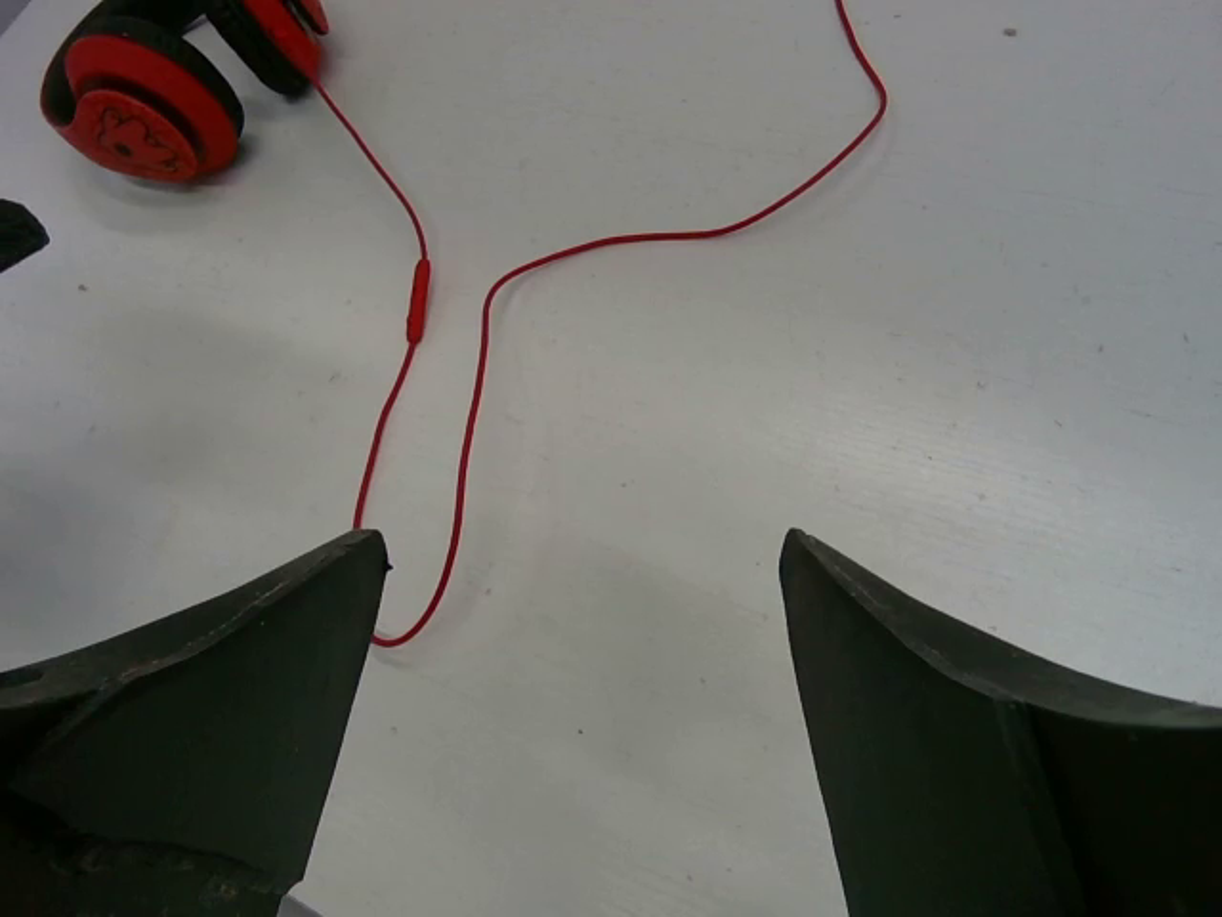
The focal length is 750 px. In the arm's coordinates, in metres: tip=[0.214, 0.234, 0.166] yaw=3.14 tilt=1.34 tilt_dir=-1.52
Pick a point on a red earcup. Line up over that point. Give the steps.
Red earcup: at (176, 134)
Going straight down, the gripper lands at: (689, 680)
Offset right in the image: about -0.260 m
Offset up in the image: about 0.288 m
Image right, in the arm's axes = (cos(yaw), sin(yaw)) = (cos(3.14), sin(3.14)) = (-1.000, 0.002)
Image up, in the arm's axes = (-sin(yaw), cos(yaw)) = (-0.002, -1.000)
Move = offset right * image right + offset up * image up = -0.260 * (-1.000, 0.002) + 0.288 * (-0.002, -1.000) = (0.259, -0.289) m
Goal = tip + move = (0.214, 0.234) + (0.259, -0.289) = (0.473, -0.055) m
Distance to move = sqrt(0.259^2 + (-0.289)^2) = 0.388 m
Lined up to begin with (within 0.02 m)? 0.388 >= 0.02, so no
